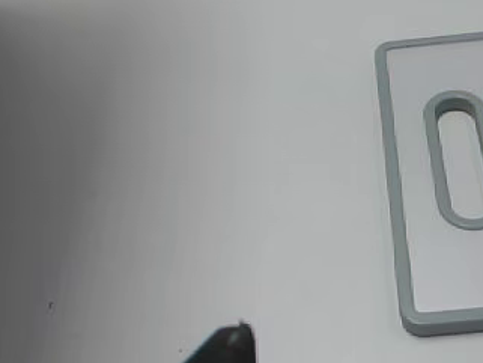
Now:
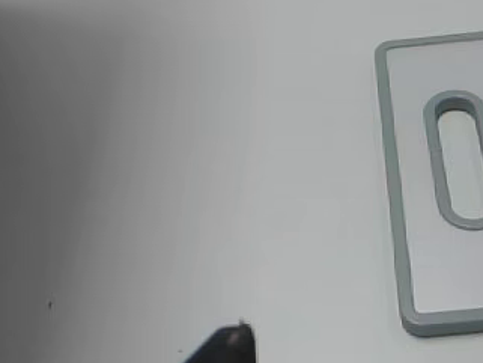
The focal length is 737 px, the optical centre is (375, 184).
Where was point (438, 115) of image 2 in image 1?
[438, 115]
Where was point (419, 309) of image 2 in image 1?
[418, 308]
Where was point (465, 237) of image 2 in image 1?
[465, 236]
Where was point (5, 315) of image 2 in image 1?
[6, 315]
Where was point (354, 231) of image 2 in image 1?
[354, 231]
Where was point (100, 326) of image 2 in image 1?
[100, 325]
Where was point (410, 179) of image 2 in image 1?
[409, 179]
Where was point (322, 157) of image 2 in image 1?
[322, 157]
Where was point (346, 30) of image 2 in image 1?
[347, 31]
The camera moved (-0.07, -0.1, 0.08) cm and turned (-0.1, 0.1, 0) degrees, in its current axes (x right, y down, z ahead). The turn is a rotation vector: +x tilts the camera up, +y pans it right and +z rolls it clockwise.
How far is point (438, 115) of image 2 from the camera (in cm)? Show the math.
Same point in image 1: (438, 115)
Lens distortion: small
With the camera's turn undone = (438, 115) rotated by (0.1, -0.1, 0) degrees = (437, 114)
Disparity in x = 437 - 438 = -1 px, too small to triangulate
Depth by eye ~ 47.0 cm
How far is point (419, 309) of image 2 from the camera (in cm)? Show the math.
Same point in image 1: (418, 308)
Lens distortion: small
With the camera's turn undone = (418, 308) rotated by (0.1, -0.1, 0) degrees = (417, 307)
Disparity in x = 417 - 419 = -2 px, too small to triangulate
Depth by eye ~ 37.9 cm
